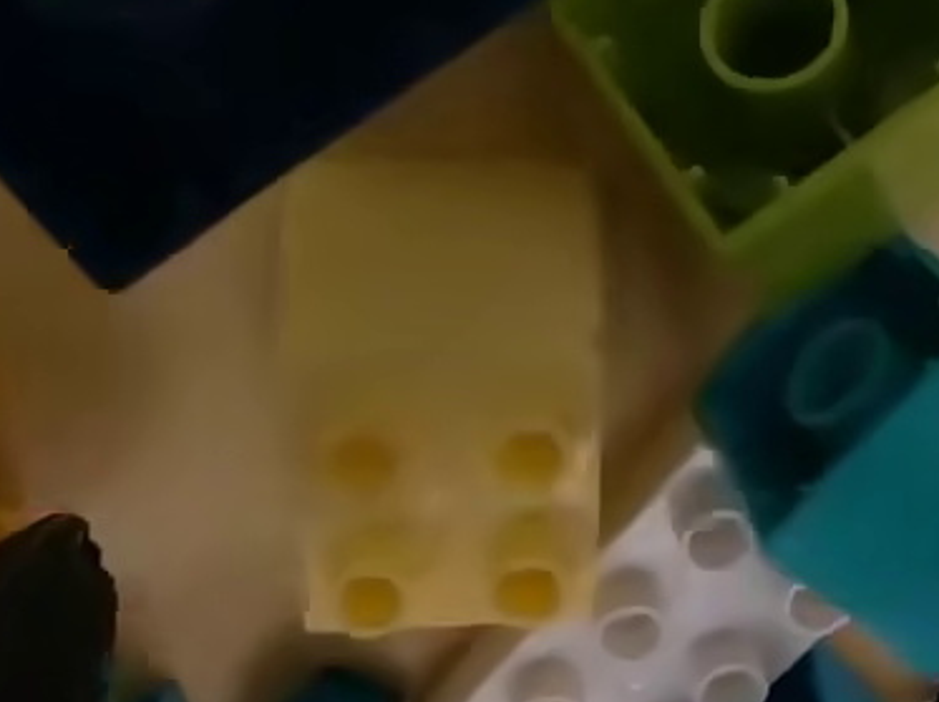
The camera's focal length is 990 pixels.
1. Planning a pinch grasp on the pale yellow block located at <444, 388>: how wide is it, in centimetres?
I'd put it at 3.1 centimetres.
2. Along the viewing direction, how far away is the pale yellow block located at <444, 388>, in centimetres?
Looks like 9.8 centimetres.
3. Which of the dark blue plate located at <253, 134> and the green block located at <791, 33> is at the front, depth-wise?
Closer: the dark blue plate
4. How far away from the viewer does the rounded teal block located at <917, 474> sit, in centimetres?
I'd estimate 9.4 centimetres.
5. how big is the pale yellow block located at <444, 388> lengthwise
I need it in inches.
Probably 1.9 inches.
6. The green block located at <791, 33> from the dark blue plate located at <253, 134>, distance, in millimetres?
Estimated: 56 millimetres.
